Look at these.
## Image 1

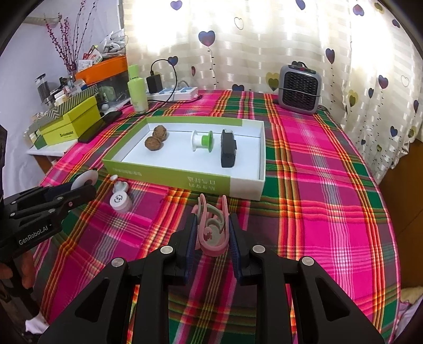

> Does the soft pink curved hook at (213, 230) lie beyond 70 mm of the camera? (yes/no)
yes
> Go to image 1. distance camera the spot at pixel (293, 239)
148 mm
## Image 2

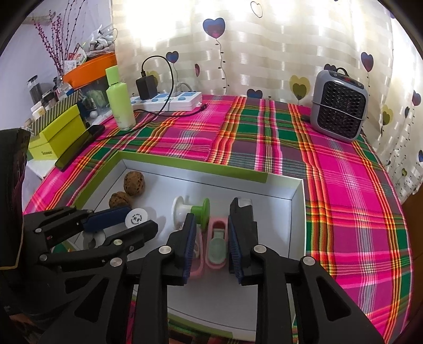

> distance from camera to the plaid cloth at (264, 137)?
254 mm
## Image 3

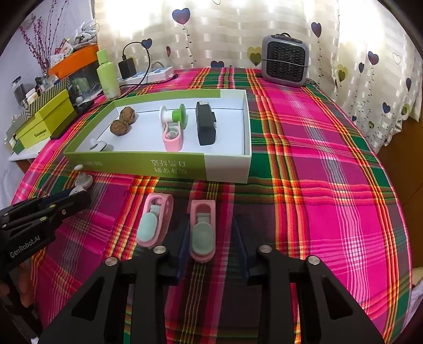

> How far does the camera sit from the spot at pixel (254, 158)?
169 mm
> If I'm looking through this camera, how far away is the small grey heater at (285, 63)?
282 mm
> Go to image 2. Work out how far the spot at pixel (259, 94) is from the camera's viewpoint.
397 mm
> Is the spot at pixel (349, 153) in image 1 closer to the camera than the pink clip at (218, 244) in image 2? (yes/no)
no
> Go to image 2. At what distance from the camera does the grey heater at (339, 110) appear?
209 mm
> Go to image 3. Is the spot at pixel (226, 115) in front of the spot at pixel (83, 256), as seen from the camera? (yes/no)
no
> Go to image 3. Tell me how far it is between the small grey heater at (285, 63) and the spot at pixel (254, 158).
300 mm
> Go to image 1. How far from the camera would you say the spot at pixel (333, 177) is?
206 mm
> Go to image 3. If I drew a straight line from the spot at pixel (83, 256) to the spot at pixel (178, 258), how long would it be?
116 mm
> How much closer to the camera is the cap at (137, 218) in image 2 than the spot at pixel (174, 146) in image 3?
29 mm
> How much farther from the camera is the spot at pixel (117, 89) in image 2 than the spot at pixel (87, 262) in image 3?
156 mm
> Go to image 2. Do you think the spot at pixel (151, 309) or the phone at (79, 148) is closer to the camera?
the spot at pixel (151, 309)
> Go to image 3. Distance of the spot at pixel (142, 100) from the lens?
238 mm
